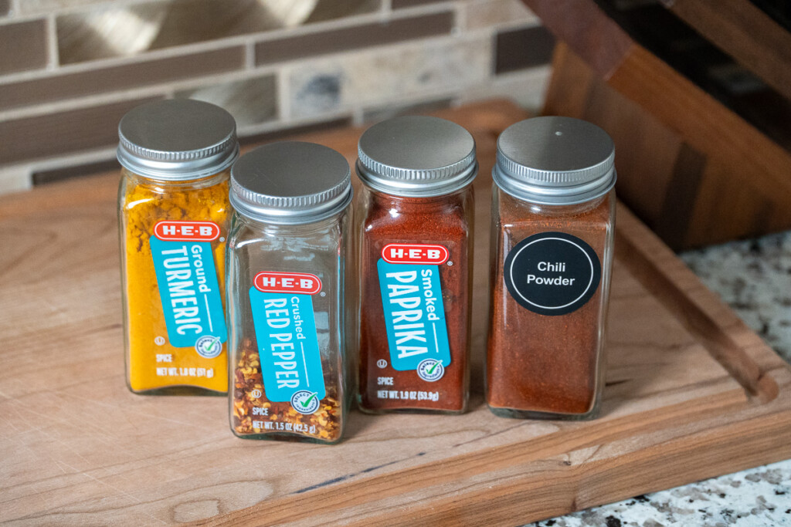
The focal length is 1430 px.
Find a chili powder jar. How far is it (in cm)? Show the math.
Position in the image: (550, 268)
Edges: (542, 418), (557, 117)
Size in the image = sqrt((557 - 542)**2 + (418 - 117)**2) = 301 px
Real size ~ 11.0 cm
Distance = focal length * real size / size in the image = 1430 * 11.0 / 301 = 52.3 cm
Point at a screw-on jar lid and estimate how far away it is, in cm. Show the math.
Position in the image: (555, 161)
Edges: (497, 160), (614, 161)
Size in the image = sqrt((614 - 497)**2 + (161 - 160)**2) = 117 px
Real size ~ 4.2 cm
Distance = focal length * real size / size in the image = 1430 * 4.2 / 117 = 51.3 cm
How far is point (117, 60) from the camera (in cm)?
68.9
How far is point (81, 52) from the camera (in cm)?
67.8
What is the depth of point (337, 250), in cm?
51.3
